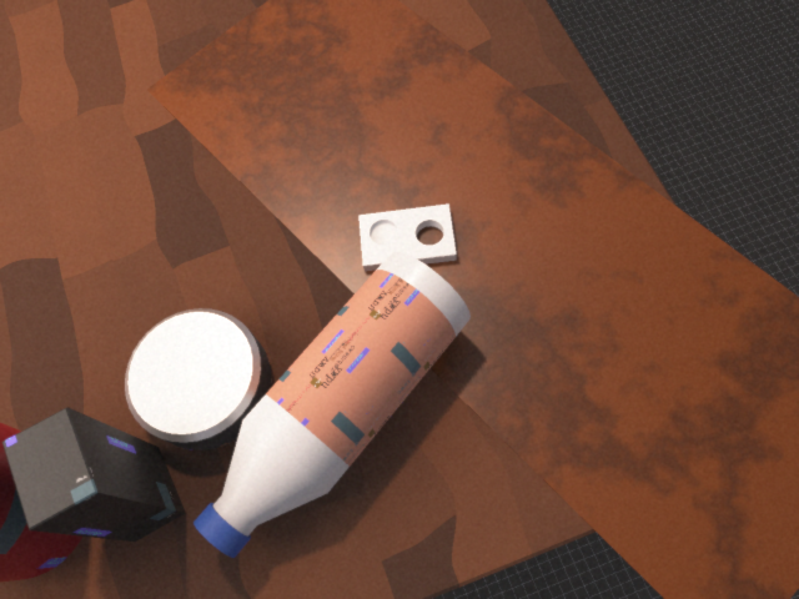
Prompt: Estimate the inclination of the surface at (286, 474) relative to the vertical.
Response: About 50°

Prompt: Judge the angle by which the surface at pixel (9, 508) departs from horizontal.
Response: About 88°

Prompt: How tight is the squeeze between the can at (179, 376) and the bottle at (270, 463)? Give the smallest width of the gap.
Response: About 0.6 cm

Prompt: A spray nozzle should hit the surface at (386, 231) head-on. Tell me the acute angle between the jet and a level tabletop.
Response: About 89°

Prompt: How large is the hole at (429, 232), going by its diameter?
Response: About 2.0 cm

